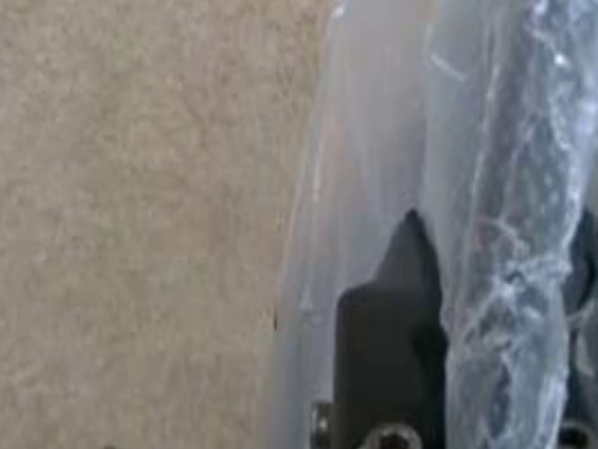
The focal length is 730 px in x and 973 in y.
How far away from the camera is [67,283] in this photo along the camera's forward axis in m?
0.431

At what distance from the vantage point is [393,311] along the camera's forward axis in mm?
132

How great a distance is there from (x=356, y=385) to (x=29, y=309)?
0.342 m

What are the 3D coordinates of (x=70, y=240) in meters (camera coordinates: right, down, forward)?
(-0.130, 0.007, 0.437)

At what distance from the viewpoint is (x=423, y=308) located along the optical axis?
5.19 inches

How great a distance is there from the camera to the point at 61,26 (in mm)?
468

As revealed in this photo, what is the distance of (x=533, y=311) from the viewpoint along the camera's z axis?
0.305 feet

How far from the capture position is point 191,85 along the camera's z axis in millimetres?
473

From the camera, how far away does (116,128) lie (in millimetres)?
457

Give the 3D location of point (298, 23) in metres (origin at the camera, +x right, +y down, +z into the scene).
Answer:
(0.002, -0.100, 0.495)

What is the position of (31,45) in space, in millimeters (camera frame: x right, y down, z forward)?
(-159, -80, 462)

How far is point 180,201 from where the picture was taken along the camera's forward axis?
0.453 metres

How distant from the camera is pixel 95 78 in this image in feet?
1.521

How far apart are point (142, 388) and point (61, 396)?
0.043 m
